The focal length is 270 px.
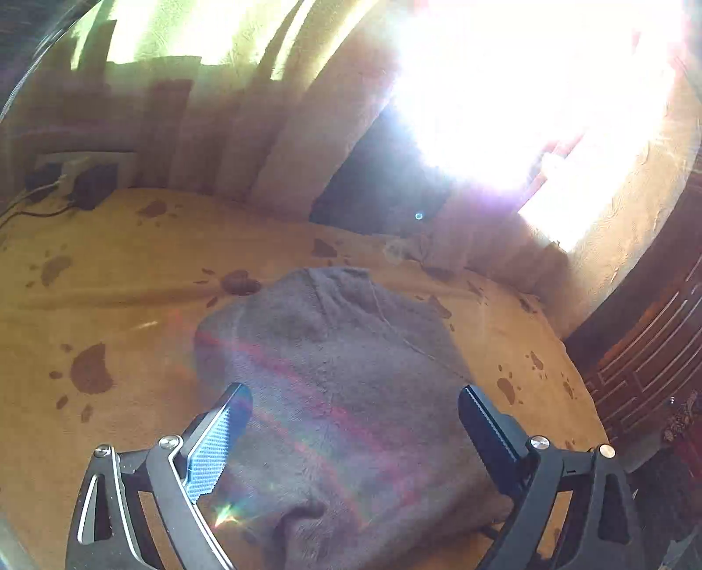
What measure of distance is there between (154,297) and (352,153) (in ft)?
0.952

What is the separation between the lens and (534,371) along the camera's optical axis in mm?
384

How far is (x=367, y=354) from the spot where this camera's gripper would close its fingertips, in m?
0.077

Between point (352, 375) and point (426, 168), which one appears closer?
point (352, 375)

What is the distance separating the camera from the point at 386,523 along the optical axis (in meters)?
0.117

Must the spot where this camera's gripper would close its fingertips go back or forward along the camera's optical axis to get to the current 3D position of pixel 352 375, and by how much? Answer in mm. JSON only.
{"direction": "forward", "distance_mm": 54}

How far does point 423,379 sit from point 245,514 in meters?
0.167

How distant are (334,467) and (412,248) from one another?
1.200 ft

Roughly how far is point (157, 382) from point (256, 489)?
104mm

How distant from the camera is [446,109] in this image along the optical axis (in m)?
0.273

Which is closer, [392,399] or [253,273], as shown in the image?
[392,399]

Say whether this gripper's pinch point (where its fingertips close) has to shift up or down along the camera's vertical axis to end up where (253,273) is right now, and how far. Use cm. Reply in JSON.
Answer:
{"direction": "up", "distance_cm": 7.0}

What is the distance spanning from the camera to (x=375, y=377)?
0.634ft

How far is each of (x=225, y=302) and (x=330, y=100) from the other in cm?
23.4

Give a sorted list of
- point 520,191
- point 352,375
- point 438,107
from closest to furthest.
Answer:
point 352,375, point 438,107, point 520,191

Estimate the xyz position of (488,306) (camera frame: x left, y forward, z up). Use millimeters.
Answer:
(-248, 458, 3)

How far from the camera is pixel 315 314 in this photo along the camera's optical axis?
206mm

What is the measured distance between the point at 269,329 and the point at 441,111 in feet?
1.119

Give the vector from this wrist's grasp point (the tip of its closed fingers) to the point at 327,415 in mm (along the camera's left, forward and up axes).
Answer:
(16, 25, -31)

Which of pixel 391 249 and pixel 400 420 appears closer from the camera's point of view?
pixel 400 420

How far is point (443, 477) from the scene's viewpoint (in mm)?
151

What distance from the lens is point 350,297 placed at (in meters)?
0.245

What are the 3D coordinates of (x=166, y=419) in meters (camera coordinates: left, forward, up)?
(0.124, 0.135, -0.073)

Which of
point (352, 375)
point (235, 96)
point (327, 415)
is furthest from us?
point (235, 96)

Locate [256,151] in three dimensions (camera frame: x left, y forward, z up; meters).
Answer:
(0.121, 0.277, 0.193)

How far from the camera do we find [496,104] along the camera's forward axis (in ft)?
0.769

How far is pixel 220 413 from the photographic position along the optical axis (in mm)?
81
